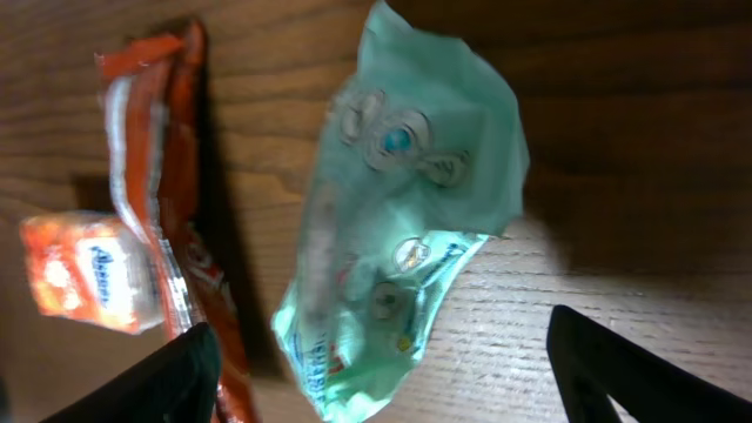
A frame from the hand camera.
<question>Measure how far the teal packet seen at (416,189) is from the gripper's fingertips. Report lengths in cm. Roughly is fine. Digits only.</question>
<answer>4</answer>
